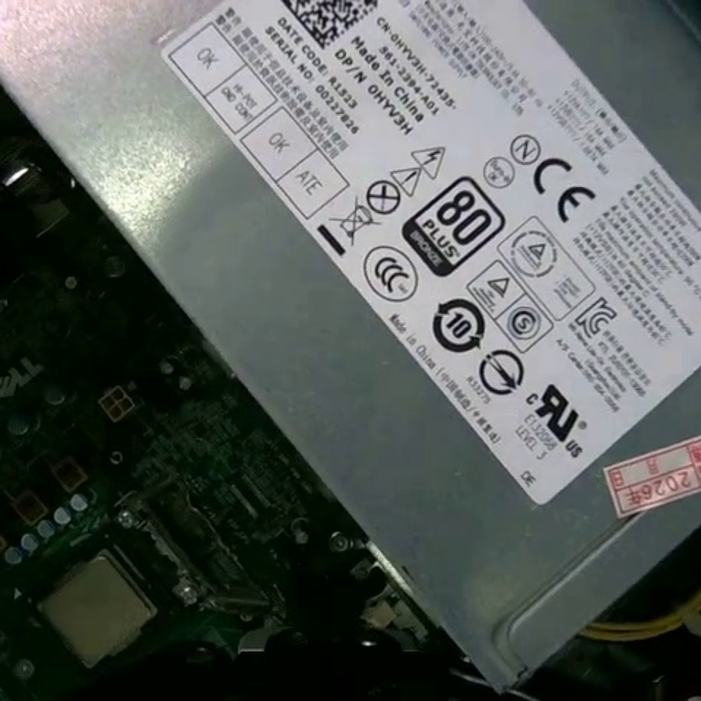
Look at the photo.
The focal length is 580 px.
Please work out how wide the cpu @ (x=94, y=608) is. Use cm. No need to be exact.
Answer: 3 cm
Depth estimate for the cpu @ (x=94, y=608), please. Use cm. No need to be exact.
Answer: 21 cm
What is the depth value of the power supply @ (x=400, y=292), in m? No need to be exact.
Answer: 0.08 m
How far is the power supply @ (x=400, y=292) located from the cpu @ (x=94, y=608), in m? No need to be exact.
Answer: 0.18 m
